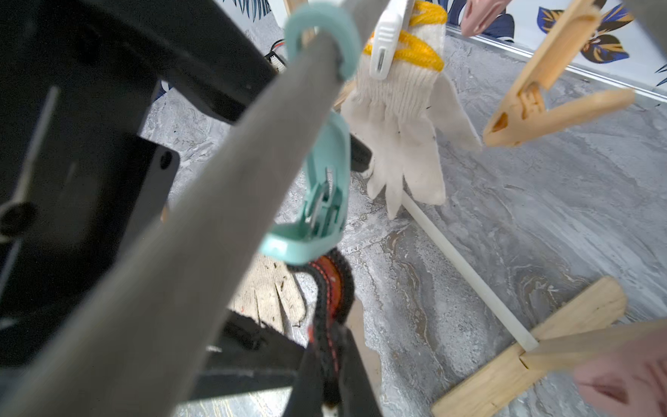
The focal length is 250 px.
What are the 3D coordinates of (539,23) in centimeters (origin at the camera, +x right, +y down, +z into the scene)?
(34.6, -28.9, 41.5)

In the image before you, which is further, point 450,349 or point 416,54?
point 450,349

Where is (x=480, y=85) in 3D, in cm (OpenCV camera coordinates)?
(24.7, -19.4, 41.9)

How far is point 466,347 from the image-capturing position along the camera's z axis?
27.8 cm

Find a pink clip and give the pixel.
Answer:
(491, 0)

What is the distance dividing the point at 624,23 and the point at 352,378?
568mm

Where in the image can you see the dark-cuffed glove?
(329,288)

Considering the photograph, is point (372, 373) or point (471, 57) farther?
point (471, 57)

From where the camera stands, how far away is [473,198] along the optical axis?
0.34 m

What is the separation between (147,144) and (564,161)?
1.479 ft

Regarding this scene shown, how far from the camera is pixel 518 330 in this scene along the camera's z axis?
10.40 inches

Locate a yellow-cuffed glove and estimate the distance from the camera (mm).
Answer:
[401,127], 210 mm

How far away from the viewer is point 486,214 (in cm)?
32.9

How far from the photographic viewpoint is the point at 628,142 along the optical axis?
1.085ft

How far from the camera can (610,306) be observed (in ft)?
0.85

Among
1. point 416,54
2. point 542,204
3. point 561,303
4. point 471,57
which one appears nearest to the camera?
point 416,54

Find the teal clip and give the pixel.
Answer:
[318, 196]

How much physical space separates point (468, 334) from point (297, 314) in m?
0.20

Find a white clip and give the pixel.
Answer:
(386,40)

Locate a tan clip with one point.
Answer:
(512, 124)

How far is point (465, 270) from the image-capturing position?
308mm

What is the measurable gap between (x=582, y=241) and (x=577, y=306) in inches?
3.00

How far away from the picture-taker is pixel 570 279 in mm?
284
